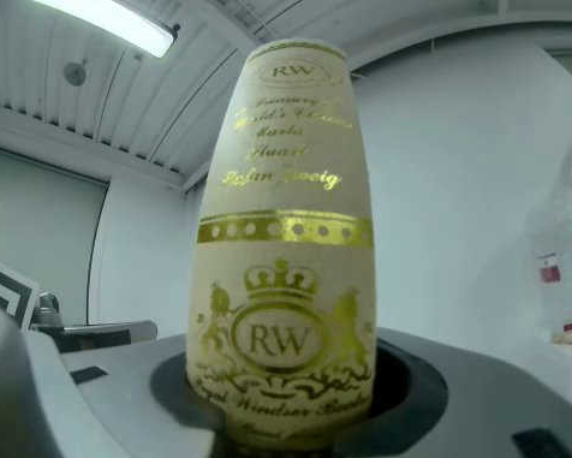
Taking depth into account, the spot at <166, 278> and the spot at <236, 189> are 2.298 m apart.
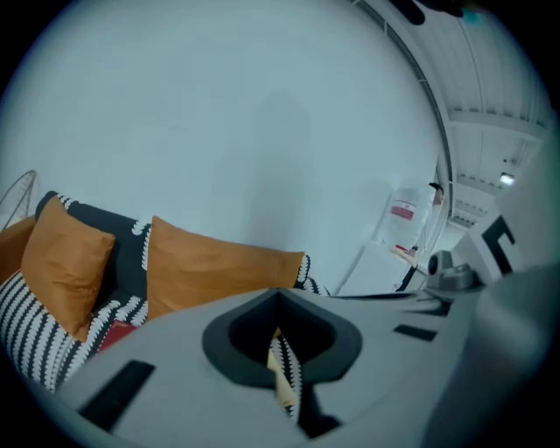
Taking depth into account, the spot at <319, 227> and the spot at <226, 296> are 0.512 m apart.
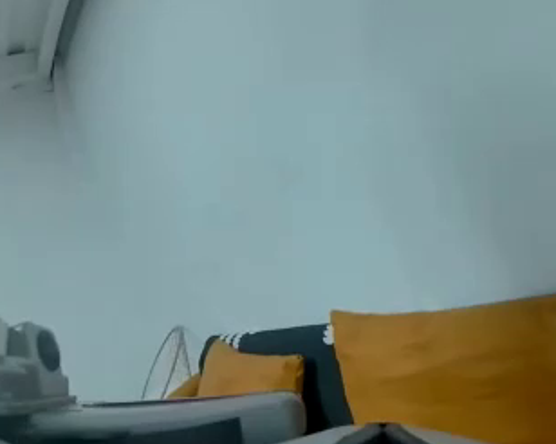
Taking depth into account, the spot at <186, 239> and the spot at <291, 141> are 0.607 m apart.
